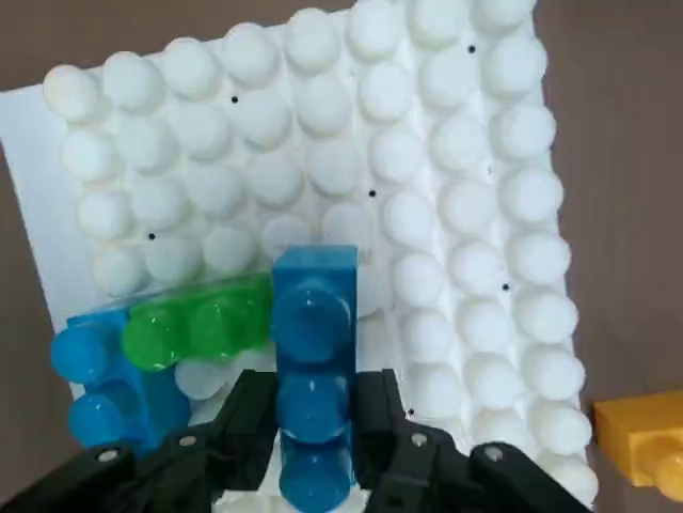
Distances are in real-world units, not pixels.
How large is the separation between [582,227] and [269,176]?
18.0cm

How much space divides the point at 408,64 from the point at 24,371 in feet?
0.96

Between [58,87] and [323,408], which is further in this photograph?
[58,87]

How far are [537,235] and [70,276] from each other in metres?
0.26

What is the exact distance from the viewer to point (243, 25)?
0.647ft

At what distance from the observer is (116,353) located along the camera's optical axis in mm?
189

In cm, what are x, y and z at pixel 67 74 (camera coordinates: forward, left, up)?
(20.4, 13.8, 9.3)

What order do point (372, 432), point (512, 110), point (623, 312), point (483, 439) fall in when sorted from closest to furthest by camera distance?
point (372, 432), point (512, 110), point (483, 439), point (623, 312)

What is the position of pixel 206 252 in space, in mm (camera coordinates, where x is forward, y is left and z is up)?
(213, 71, 4)

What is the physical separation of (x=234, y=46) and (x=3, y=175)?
16.3 centimetres

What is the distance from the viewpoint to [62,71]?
0.20 metres

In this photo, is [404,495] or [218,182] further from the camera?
[218,182]

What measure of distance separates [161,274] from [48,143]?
105 millimetres

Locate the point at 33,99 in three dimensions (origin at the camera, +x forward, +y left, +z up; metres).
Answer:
(0.231, 0.176, 0.091)

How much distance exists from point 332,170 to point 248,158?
0.05m

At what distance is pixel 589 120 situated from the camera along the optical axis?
0.23 meters

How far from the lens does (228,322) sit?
180 millimetres

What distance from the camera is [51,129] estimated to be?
23.2cm

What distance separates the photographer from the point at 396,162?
20.4 cm

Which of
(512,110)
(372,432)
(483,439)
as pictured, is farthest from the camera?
(483,439)

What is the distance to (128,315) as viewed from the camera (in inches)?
7.71

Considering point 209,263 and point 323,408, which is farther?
point 209,263

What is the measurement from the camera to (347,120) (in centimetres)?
20.7
